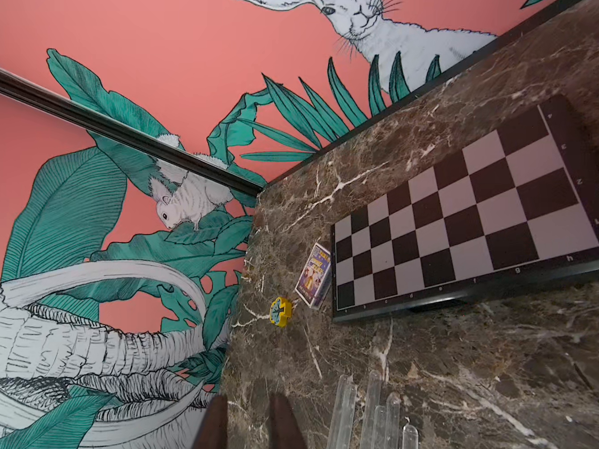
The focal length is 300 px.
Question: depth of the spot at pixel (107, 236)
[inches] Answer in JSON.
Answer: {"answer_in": 25.8}

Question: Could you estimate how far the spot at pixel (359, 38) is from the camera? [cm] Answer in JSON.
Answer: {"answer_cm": 44.7}

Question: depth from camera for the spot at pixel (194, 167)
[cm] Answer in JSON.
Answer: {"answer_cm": 79.8}

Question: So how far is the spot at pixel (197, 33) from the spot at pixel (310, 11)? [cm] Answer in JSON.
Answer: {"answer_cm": 18.1}

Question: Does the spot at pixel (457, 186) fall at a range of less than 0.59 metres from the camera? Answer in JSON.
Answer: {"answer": true}

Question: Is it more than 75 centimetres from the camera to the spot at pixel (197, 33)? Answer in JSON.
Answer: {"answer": false}

